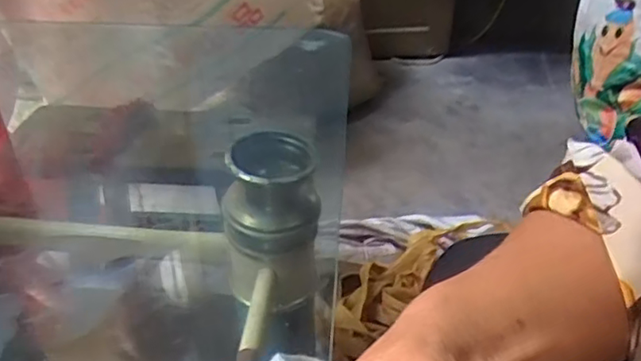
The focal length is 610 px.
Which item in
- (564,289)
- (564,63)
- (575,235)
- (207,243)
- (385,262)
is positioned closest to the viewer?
(564,289)

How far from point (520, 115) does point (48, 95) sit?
1.07m

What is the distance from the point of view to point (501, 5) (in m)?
1.83

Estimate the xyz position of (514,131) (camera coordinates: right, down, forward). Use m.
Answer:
(0.456, -0.115, 1.455)

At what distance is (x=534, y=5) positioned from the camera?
1.89 metres

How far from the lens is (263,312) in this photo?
45.9 cm

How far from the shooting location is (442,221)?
3.224 feet

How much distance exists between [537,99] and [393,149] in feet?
1.56

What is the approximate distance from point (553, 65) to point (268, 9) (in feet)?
3.46

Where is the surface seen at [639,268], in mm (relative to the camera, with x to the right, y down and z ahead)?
(149, 41, 291)

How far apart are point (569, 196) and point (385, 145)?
3.494 ft

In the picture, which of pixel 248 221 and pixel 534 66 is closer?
pixel 248 221

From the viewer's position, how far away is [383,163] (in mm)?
1328

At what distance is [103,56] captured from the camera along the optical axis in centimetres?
94.4

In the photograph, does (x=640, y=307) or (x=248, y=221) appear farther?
(x=248, y=221)

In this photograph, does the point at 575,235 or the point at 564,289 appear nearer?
the point at 564,289

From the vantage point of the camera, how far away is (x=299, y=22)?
3.585ft

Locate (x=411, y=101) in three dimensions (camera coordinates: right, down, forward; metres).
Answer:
(0.241, -0.209, 1.623)

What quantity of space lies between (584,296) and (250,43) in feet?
2.81

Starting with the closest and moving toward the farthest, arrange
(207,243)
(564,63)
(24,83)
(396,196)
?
(207,243) < (396,196) < (24,83) < (564,63)

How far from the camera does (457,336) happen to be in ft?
0.77

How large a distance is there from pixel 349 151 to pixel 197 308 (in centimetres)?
67.6

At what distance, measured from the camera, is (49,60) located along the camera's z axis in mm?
921
